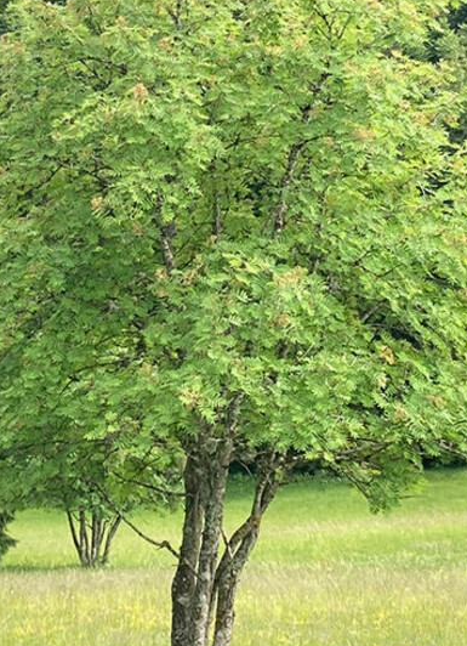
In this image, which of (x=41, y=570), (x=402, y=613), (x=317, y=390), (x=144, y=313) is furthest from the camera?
(x=41, y=570)

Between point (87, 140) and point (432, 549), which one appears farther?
point (432, 549)

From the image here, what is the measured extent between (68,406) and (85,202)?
7.43 ft

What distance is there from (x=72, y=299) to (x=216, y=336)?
90.8 inches

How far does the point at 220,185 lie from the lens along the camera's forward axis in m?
10.3

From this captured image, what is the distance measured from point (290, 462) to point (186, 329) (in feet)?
7.94

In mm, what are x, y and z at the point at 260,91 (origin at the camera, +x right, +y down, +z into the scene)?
(271, -2351, 9620)

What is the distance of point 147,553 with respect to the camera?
132 feet

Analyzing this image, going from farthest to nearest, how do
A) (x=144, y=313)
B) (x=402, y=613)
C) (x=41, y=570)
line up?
(x=41, y=570) > (x=402, y=613) > (x=144, y=313)

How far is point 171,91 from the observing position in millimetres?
9097

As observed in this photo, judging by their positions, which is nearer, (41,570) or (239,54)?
(239,54)

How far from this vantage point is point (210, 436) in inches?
390

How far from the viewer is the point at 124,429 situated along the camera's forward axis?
28.7 ft

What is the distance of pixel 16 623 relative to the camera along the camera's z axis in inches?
674

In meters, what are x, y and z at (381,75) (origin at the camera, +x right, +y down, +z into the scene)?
(1.44, -2.40, 9.21)

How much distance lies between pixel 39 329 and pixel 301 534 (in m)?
32.5

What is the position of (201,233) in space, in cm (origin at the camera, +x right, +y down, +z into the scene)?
(-36, -102, 1080)

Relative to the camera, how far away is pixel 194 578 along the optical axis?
1075 centimetres

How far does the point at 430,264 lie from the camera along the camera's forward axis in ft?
32.9

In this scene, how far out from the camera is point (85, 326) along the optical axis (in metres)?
9.88

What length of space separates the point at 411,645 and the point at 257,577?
31.4 ft

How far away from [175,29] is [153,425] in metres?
4.50
